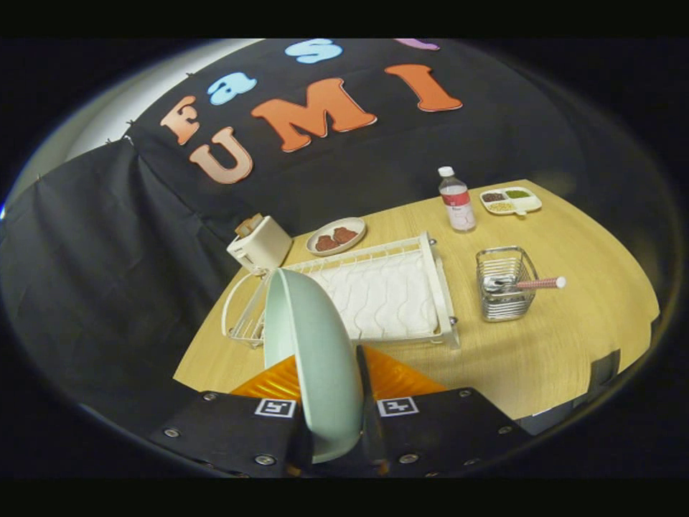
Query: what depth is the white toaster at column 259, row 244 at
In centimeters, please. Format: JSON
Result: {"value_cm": 66.6}
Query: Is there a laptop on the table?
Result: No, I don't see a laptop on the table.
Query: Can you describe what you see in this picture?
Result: My gripper is holding a pale green dish over a light wooden table with a white rack, a toaster, a plate of food, a bottle, a divided dish and a metal basket, in front of a black curtain with colourful letters.
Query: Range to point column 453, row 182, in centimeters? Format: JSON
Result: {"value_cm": 42.7}
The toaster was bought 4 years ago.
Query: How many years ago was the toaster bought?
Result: 4 years ago
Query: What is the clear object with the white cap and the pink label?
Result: It is a plastic bottle.
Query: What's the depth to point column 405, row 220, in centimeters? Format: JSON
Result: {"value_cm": 65.5}
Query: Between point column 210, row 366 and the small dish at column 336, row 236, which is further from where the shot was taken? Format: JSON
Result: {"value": "small dish at column 336, row 236"}
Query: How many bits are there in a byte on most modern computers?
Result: Eight bits
